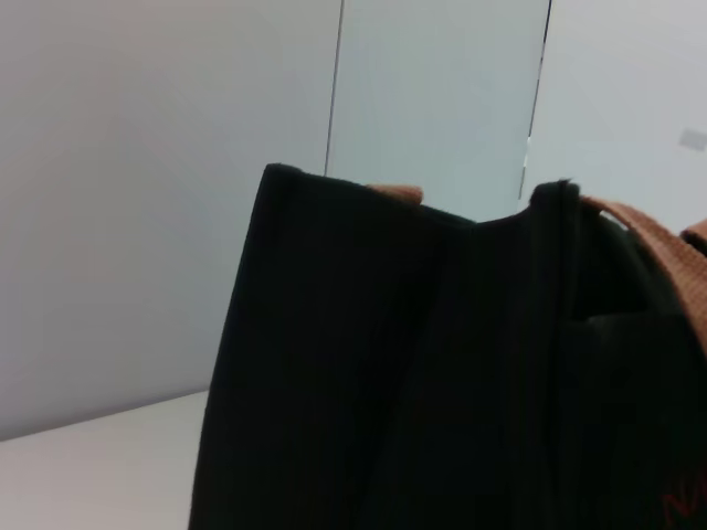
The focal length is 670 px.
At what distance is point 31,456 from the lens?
0.453 metres

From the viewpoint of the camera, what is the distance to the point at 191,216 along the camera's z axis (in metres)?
0.523

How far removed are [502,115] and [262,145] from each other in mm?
368

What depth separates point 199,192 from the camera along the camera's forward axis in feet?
1.710

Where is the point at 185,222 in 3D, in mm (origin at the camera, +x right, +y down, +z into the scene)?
(-124, -35, 520)

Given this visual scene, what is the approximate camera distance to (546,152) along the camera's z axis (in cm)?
84.7

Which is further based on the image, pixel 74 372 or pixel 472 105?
pixel 472 105

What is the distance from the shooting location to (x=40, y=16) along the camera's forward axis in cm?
40.4

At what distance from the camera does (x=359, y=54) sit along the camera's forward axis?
1.901 feet

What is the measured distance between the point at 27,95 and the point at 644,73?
672 mm

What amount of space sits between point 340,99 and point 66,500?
36.6 centimetres

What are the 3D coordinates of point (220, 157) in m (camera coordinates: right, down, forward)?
(-0.098, -0.086, 0.524)

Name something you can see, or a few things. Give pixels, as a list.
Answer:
- bag [442, 366]

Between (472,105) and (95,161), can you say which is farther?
(472,105)

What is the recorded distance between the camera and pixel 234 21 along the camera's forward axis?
0.489 m

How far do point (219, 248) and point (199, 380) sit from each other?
0.380 ft

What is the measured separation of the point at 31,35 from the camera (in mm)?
404
